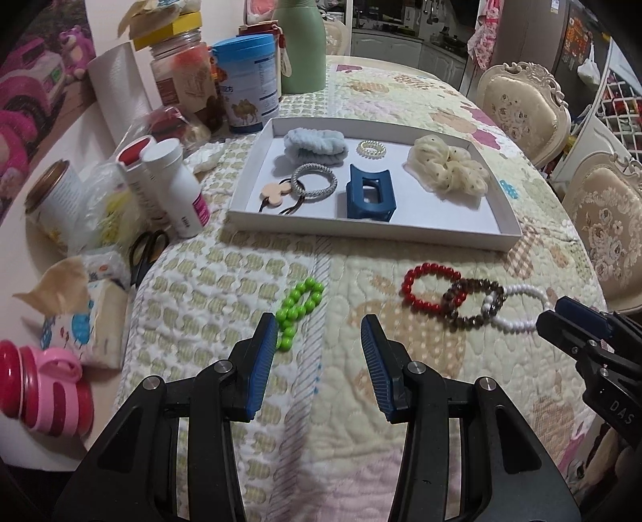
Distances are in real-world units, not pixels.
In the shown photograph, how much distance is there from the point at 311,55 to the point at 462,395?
606mm

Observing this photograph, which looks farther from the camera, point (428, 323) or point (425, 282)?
point (425, 282)

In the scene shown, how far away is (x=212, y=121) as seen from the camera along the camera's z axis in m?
0.376

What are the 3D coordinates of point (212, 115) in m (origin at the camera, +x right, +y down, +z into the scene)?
(-0.194, -0.273, 0.370)

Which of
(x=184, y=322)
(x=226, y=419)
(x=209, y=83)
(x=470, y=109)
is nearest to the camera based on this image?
(x=226, y=419)

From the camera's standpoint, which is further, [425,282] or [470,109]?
[470,109]

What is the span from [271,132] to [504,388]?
45.3 centimetres

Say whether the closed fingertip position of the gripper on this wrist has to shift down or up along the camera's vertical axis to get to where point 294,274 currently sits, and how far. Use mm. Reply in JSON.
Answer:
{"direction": "up", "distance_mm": 24}

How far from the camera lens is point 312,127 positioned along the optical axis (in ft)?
1.139

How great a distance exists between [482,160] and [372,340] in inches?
14.30

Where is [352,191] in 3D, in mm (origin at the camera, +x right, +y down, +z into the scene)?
(36, -73, 242)

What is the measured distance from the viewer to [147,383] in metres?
0.063

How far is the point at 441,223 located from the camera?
0.264 metres

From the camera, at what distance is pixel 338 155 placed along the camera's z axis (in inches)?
11.93

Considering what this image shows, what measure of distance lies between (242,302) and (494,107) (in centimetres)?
113.3

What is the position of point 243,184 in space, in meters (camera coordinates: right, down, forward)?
(-0.085, -0.091, 0.265)

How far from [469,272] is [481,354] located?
9.1cm

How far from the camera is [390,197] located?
0.803 feet

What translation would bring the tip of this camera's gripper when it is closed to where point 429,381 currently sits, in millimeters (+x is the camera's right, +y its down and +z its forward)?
(37, 4, -61)

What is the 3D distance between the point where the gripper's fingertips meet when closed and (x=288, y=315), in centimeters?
7.6

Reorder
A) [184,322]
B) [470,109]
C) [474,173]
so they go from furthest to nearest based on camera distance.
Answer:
[470,109]
[474,173]
[184,322]

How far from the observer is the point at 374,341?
97 millimetres

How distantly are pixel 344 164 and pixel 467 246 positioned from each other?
19.0cm

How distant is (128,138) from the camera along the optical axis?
232mm

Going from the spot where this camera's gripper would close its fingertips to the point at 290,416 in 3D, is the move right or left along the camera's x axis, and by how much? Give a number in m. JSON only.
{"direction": "left", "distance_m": 0.021}

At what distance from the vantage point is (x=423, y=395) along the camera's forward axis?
0.063 m

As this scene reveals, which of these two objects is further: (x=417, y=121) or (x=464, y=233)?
(x=417, y=121)
